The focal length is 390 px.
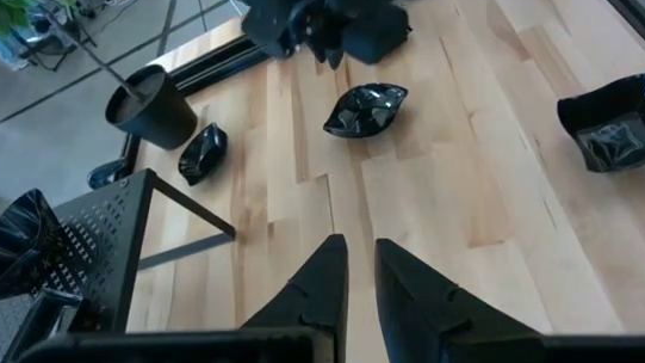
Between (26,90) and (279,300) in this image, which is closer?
(279,300)

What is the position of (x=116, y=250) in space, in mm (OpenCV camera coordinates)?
(-182, 61, 340)

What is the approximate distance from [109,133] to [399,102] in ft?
8.394

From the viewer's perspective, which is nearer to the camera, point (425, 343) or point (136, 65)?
point (425, 343)

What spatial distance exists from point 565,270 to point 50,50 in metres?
4.558

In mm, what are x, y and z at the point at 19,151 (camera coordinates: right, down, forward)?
(-2364, -237, 3015)

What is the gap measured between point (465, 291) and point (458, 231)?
317 millimetres

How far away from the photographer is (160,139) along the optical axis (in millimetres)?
618

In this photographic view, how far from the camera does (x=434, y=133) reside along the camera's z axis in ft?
1.443

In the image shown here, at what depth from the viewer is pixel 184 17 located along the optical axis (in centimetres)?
293.5

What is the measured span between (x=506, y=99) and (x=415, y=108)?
0.332 feet

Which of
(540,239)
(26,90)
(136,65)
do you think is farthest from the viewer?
(26,90)

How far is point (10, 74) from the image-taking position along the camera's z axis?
4.022m

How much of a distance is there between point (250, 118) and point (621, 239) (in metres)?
0.482

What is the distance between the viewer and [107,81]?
2.934 meters

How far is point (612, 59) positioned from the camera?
1.280 feet

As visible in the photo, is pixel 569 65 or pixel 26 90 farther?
pixel 26 90

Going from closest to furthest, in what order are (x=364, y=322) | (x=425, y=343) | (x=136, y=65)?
(x=425, y=343)
(x=364, y=322)
(x=136, y=65)

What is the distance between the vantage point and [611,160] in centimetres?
32.7

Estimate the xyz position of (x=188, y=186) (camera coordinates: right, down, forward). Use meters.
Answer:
(-0.201, 0.008, 0.584)

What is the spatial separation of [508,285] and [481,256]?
3.5 cm

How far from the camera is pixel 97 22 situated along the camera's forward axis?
144.28 inches

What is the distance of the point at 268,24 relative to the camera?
1.144 feet
